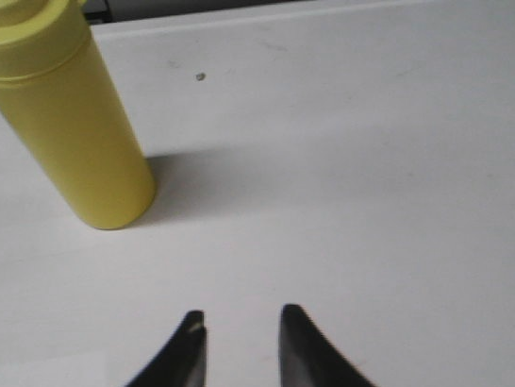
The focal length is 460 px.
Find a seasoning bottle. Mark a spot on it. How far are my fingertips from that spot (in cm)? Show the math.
Where the fingertips would meet: at (254, 343), depth ≈ 11.7 cm
Seasoning bottle: at (61, 113), depth ≈ 23.9 cm
Forward = object depth − fingertip depth = 23.9 − 11.7 = 12.2 cm
Right of the fingertips ≈ -9.5 cm
Down from the fingertips ≈ -8.4 cm
Distance = √(forward² + right² + down²) = √(12.2² + (-9.5)² + (-8.4)²) = 17.6 cm
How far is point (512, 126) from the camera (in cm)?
36.8
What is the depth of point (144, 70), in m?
0.428
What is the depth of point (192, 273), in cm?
31.8
